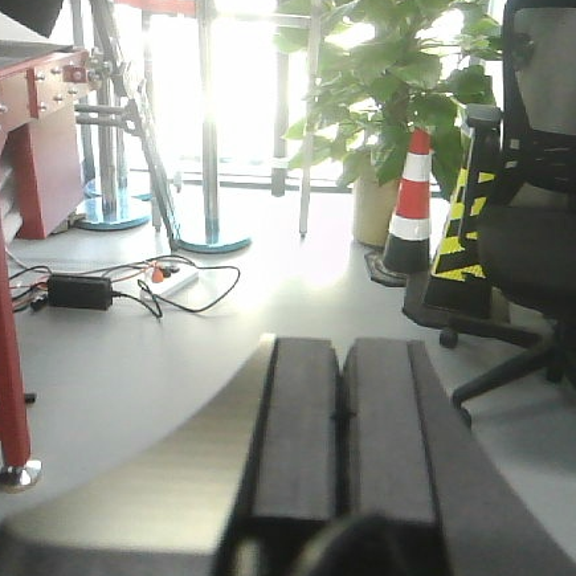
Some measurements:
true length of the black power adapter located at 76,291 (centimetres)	18
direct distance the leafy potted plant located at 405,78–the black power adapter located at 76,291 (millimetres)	1139
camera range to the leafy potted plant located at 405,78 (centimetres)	194
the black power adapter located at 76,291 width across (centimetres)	10
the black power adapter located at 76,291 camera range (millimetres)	1885
